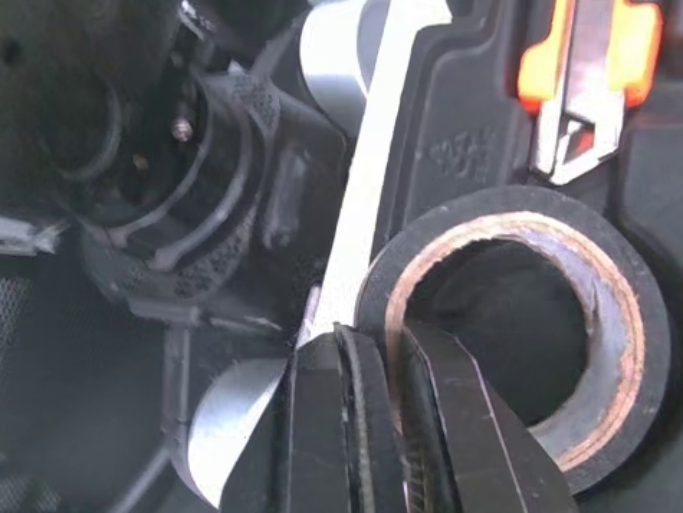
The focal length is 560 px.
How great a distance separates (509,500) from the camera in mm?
59

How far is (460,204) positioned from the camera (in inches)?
3.84

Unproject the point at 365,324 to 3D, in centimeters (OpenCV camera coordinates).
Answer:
(0.4, 1.1, 9.3)

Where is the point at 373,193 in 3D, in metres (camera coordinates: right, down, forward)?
(0.008, -0.017, 0.153)

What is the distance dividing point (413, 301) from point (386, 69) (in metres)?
0.092

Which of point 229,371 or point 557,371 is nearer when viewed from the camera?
point 557,371

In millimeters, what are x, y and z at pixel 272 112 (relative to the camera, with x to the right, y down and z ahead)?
(-34, -70, 276)

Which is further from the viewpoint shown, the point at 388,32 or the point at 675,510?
the point at 388,32

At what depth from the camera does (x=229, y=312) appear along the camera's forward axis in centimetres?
27.3

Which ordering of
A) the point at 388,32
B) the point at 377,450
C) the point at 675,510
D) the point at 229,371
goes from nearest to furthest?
the point at 377,450 → the point at 675,510 → the point at 388,32 → the point at 229,371

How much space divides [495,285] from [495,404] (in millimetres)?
48

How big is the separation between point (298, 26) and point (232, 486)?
368 millimetres

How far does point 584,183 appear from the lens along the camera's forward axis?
0.114 m

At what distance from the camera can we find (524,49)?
0.129 m

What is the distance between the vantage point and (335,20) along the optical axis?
0.356m

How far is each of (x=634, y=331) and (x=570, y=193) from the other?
32 millimetres

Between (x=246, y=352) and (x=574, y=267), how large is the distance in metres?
0.211

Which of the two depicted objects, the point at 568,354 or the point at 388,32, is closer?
the point at 568,354

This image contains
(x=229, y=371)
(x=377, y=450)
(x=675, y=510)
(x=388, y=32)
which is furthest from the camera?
(x=229, y=371)

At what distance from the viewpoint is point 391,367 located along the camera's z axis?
9.0cm

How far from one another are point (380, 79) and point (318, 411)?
122 mm

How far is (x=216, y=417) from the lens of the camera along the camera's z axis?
27.6 cm

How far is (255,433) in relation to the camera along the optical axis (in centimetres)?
6.8
